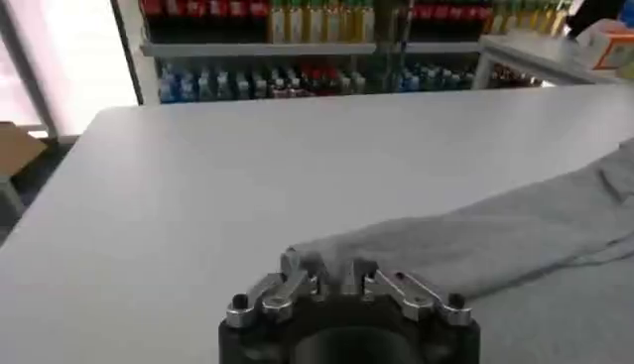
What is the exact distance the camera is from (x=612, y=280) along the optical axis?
282 mm

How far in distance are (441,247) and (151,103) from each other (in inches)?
48.02

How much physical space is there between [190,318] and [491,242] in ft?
0.871

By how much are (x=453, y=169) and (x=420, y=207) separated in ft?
0.353

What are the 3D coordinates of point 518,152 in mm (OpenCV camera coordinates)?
(296, -43, 477)

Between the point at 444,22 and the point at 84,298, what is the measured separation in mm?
1558

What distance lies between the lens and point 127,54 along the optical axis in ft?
3.468

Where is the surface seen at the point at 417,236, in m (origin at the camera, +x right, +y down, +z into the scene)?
(0.089, 0.049, 0.291)

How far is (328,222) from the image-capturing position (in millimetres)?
330

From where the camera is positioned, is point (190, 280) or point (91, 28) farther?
point (91, 28)

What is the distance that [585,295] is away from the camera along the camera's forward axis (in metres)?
0.266

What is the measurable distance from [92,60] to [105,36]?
0.142m

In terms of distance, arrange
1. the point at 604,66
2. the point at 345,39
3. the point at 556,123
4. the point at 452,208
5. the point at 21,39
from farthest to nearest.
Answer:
1. the point at 21,39
2. the point at 345,39
3. the point at 604,66
4. the point at 556,123
5. the point at 452,208

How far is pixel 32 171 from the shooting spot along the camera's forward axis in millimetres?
1668

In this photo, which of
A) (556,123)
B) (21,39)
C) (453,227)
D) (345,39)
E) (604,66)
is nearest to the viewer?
(453,227)

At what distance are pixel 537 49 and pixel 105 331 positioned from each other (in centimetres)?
140.7

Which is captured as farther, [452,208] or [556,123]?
[556,123]

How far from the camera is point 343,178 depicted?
39.9 cm

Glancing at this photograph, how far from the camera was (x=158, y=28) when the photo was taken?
1147 mm

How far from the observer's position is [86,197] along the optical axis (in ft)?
1.135

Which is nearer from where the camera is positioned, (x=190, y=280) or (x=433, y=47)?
(x=190, y=280)

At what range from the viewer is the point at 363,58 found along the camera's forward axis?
1486 millimetres

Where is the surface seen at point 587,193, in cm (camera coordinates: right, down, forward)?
(32.6, 1.4, 38.9)
